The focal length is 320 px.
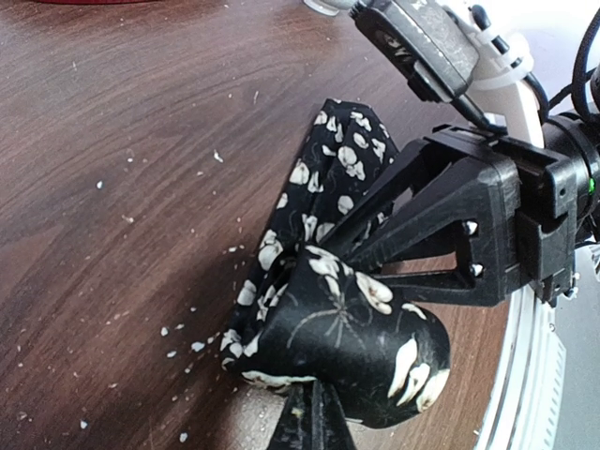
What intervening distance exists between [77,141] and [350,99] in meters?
0.210

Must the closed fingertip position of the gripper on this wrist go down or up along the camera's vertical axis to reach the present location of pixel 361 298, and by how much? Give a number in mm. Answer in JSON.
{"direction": "up", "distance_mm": 34}

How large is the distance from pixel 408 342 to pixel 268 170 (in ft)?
0.420

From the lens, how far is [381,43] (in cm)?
11.1

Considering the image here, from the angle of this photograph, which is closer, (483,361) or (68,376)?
(68,376)

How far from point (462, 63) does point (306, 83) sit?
163 millimetres

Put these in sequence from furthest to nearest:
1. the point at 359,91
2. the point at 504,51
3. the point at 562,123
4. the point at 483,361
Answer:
1. the point at 359,91
2. the point at 483,361
3. the point at 562,123
4. the point at 504,51

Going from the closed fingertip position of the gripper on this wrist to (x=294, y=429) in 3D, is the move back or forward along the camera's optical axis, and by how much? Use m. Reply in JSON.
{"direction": "back", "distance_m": 0.027}

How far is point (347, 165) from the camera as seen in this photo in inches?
7.77

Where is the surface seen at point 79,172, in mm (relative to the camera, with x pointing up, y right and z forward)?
(31, -115, 127)

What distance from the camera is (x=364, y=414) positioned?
0.087 metres

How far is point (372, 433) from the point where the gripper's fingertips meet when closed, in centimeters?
7.5

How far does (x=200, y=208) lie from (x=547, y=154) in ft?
0.512

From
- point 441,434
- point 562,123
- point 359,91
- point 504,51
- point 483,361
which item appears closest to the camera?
point 504,51

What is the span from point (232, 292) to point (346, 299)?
71 millimetres

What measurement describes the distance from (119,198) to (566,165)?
18.9 centimetres

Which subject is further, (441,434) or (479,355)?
(479,355)

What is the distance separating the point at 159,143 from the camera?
155 millimetres

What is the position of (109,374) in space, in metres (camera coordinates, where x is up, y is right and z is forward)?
(-0.056, -0.080, 0.101)

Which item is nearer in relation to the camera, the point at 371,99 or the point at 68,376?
the point at 68,376

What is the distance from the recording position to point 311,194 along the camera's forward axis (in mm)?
180

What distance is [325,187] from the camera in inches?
7.21

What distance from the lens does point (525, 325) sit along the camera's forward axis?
0.787 ft

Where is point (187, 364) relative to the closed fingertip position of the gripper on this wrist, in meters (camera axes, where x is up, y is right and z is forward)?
(-0.002, -0.052, 0.025)

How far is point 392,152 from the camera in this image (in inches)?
9.29

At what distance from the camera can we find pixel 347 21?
13.65 inches

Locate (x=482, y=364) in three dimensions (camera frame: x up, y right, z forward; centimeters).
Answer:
(-9.5, 12.7, 19.4)
